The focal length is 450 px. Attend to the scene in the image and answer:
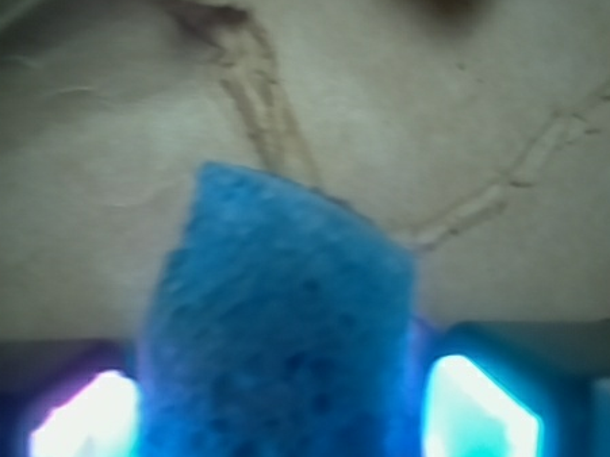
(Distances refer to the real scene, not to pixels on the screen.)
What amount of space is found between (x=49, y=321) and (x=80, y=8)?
1.83 inches

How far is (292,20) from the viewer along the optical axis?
6.9 centimetres

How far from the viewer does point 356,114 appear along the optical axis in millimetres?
71

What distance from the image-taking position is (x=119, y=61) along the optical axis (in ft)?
0.202

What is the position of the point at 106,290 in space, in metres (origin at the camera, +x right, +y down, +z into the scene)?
(-0.028, 0.009, 0.061)

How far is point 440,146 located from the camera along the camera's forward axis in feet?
0.236

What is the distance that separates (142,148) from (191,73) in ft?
0.043

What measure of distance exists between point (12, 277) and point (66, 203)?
0.52 inches

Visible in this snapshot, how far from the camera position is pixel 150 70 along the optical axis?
0.062 meters

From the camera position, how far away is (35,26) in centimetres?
6.0

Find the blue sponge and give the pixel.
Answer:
[276, 346]

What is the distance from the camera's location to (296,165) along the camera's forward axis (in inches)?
2.64

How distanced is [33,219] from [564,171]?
0.083 m

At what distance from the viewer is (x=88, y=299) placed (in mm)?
61

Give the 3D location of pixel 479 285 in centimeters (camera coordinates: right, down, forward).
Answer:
(2.7, 0.9, 7.1)
